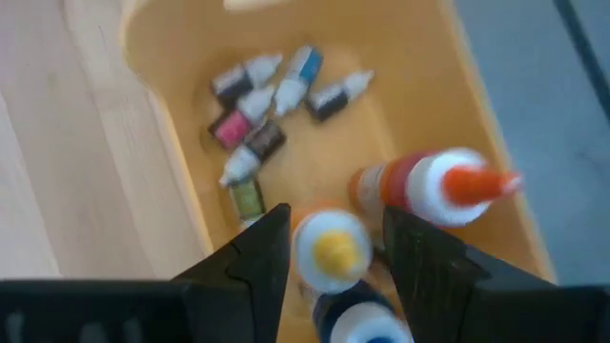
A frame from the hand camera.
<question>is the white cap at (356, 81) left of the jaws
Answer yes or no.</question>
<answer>no</answer>
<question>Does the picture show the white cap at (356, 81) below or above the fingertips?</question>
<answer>above</answer>
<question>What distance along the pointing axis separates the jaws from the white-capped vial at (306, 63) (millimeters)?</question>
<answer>113</answer>
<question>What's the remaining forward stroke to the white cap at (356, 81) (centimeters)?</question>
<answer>11.4</answer>
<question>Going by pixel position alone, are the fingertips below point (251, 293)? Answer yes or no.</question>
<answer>no</answer>
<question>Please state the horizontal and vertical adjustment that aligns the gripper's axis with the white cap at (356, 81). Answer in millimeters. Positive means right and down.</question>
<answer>23, -39</answer>
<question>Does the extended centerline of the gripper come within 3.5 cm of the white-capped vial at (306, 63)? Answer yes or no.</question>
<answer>no</answer>
